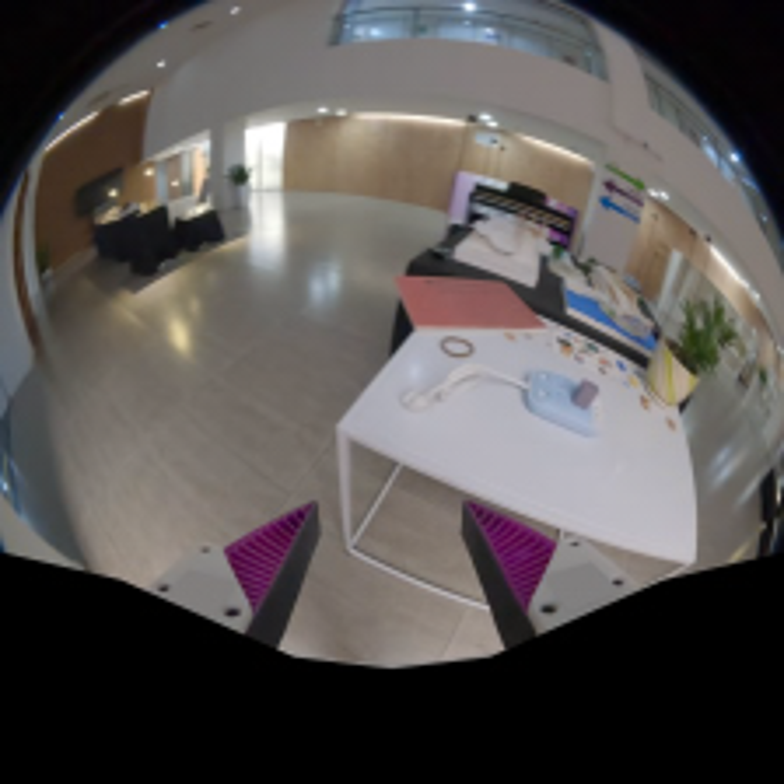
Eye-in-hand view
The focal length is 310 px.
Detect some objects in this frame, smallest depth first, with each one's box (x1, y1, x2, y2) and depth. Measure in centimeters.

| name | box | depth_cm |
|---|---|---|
| light blue power strip | [525, 371, 598, 438] | 52.3 |
| white cable | [402, 364, 528, 413] | 56.4 |
| red mat | [396, 276, 546, 329] | 75.6 |
| blue folder | [564, 287, 658, 354] | 94.3 |
| white cloth | [455, 217, 550, 287] | 106.5 |
| black chair | [175, 210, 224, 252] | 267.4 |
| green potted plant | [228, 164, 252, 206] | 390.1 |

